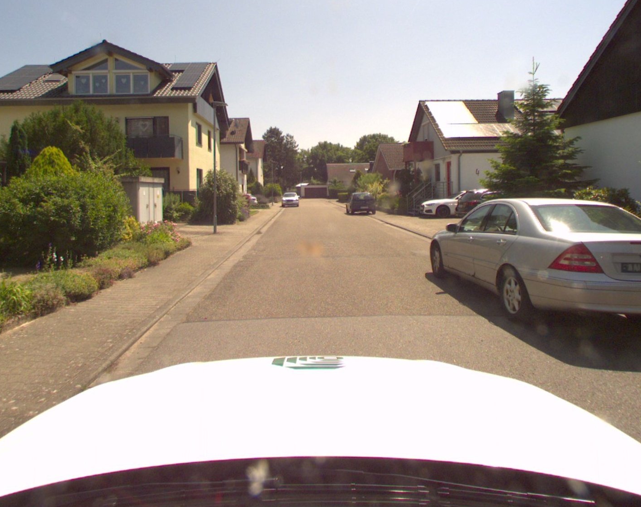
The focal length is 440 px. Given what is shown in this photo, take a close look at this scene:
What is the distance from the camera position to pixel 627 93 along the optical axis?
37.4ft

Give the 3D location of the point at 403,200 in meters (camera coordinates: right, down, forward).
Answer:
(5.07, -3.29, 27.14)

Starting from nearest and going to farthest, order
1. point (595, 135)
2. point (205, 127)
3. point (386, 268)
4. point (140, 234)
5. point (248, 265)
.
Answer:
point (386, 268)
point (248, 265)
point (140, 234)
point (595, 135)
point (205, 127)

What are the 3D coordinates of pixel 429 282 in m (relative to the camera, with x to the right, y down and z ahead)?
(1.75, 0.43, 7.34)

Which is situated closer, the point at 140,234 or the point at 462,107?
the point at 140,234

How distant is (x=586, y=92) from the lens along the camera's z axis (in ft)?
42.4

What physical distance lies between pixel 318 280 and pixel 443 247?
2.16 meters

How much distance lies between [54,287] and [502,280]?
18.9 feet

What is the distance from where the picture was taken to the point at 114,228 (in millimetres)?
9445

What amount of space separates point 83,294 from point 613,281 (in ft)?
21.7

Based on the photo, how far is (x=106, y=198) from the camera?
29.7 ft

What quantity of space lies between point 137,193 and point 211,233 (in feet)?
11.3

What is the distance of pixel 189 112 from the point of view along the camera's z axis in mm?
23349

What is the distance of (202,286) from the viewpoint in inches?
289

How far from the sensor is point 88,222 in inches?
338

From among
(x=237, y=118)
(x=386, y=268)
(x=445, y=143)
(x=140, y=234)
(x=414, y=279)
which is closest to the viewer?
(x=414, y=279)

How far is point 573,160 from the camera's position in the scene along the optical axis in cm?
1406

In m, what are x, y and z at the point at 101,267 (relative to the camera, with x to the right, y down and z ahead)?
(-3.68, 0.21, 7.28)

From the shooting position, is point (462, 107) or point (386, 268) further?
point (462, 107)

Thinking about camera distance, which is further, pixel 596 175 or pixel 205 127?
pixel 205 127

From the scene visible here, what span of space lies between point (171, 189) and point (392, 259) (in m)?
17.5

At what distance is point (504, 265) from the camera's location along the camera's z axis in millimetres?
5620

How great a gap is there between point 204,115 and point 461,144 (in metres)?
15.3
